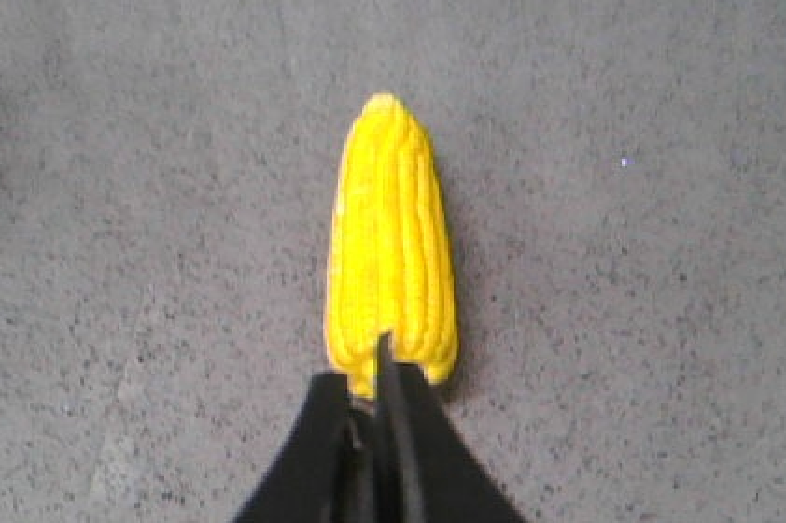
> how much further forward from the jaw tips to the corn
21.8 centimeters
